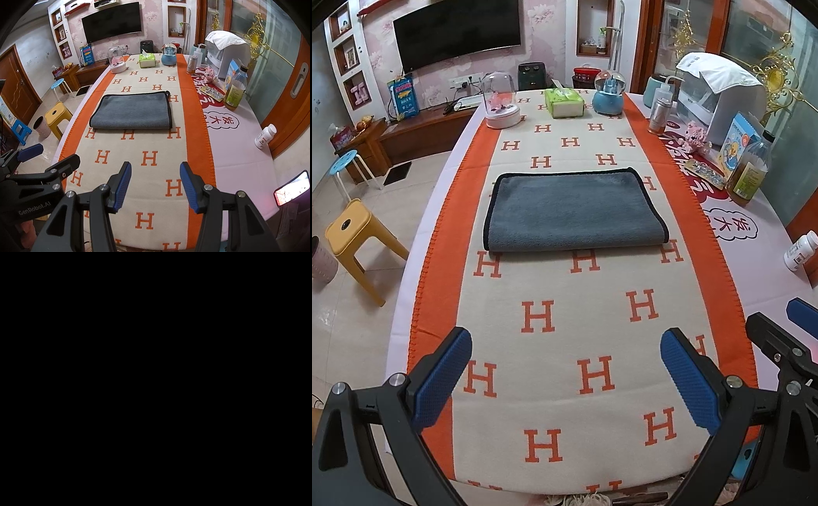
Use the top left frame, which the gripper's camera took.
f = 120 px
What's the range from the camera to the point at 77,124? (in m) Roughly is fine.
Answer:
In this image, the depth of the point at 77,124 is roughly 0.43 m.
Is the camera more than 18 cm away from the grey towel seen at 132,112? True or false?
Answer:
true
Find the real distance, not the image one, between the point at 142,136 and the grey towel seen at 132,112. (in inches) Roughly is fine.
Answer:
Taking depth into account, the point at 142,136 and the grey towel seen at 132,112 are 4 in apart.
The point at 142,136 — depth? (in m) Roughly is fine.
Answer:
The point at 142,136 sits 0.38 m from the camera.
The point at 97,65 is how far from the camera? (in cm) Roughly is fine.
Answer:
The estimated depth of the point at 97,65 from the camera is 179 cm.
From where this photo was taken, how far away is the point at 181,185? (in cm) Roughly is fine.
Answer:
In this image, the depth of the point at 181,185 is roughly 29 cm.
